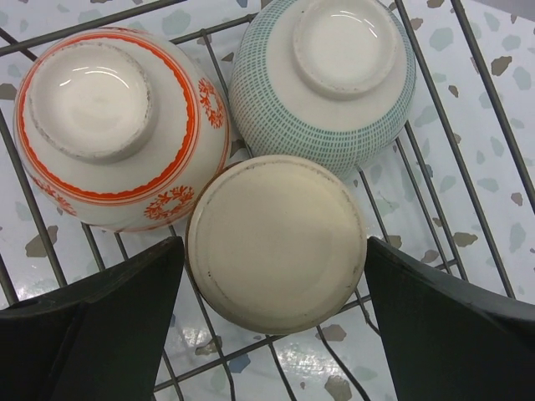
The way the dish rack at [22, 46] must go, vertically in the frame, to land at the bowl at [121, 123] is down.
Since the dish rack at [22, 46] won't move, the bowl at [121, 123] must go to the left in the image to meet it.
